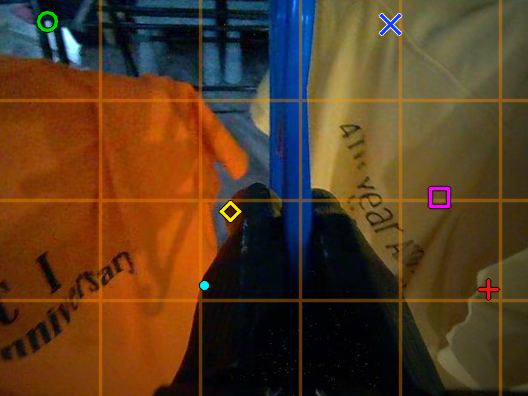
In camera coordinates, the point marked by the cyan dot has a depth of 0.065 metres.
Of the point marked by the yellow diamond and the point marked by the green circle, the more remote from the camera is the point marked by the green circle.
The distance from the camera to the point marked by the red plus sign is 0.227 metres.
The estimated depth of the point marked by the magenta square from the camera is 0.249 metres.
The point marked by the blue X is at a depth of 0.230 metres.
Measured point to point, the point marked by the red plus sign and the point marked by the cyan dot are 0.232 metres apart.
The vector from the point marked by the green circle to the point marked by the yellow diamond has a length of 0.677 metres.
